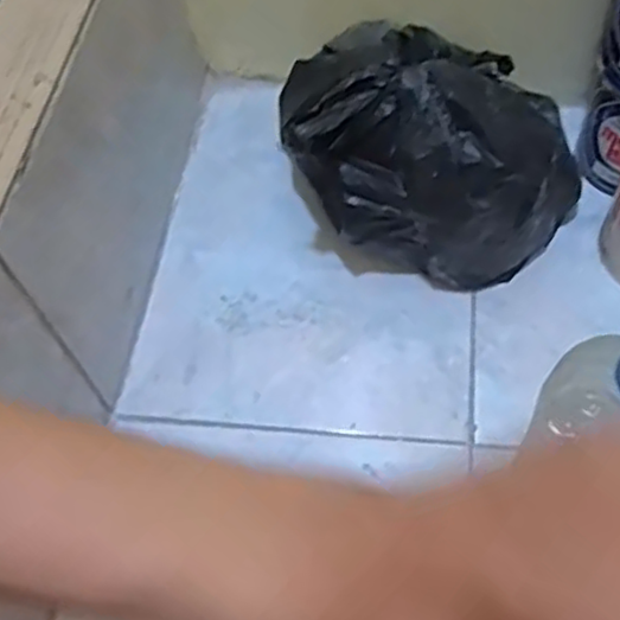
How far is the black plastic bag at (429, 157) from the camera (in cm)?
66.8
